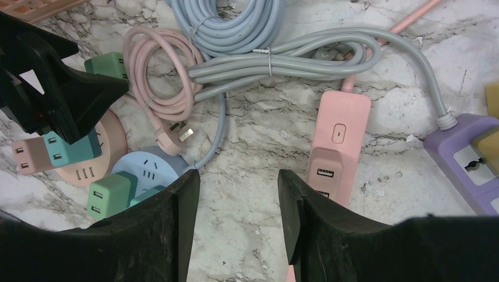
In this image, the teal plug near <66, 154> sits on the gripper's left.
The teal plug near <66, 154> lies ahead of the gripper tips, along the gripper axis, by 0.084 m.
